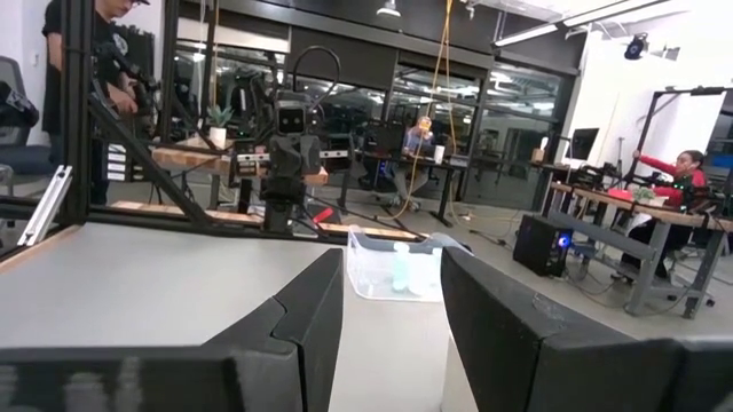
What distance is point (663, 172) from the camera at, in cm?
316.2 cm

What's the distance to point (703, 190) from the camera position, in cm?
265.8 cm

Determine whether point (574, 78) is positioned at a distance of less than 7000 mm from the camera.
yes

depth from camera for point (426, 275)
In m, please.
0.587 m

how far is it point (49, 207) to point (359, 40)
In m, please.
4.141 m

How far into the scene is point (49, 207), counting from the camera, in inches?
23.8 in

